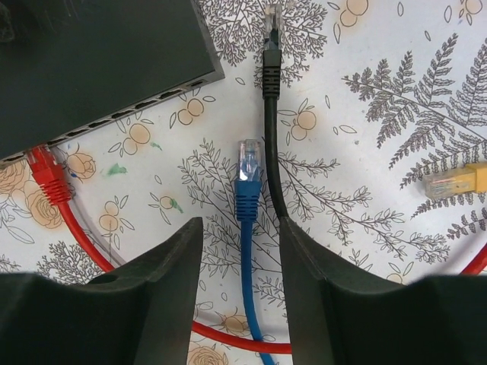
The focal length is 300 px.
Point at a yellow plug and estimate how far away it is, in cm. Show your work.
Pixel: (469, 179)
Edges: (454, 168), (458, 193)
Apparent span = √((458 - 454)² + (193 - 168)²) = 25 px
Actual span ≈ 1.3 cm
Depth = focal length · actual span / apparent span = 300 · 1.3 / 25 = 15.6 cm
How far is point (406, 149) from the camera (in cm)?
15.5
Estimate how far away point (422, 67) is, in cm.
14.6
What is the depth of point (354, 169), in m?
0.161
